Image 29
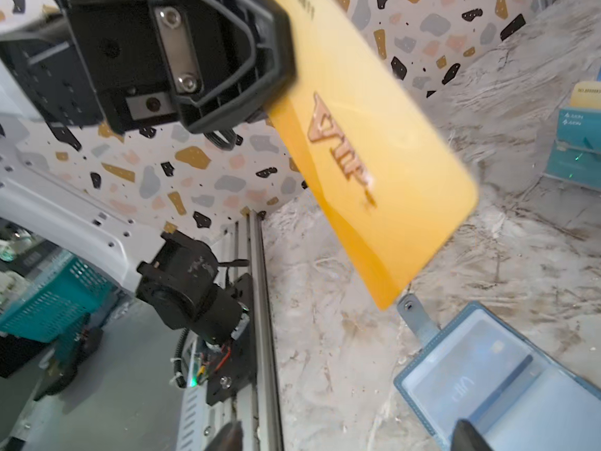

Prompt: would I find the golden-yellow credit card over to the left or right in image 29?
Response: Right

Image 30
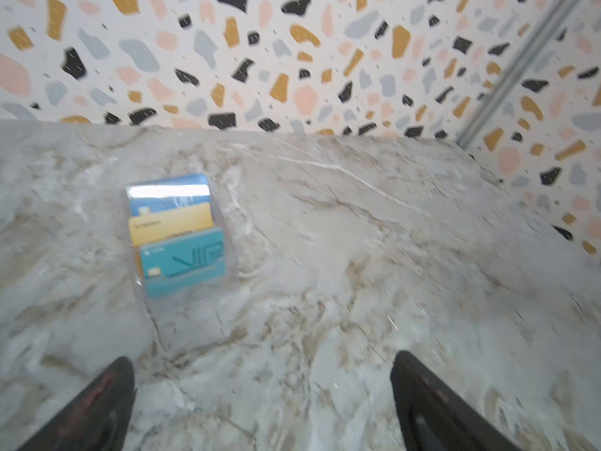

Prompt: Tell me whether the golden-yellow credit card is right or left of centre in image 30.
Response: Left

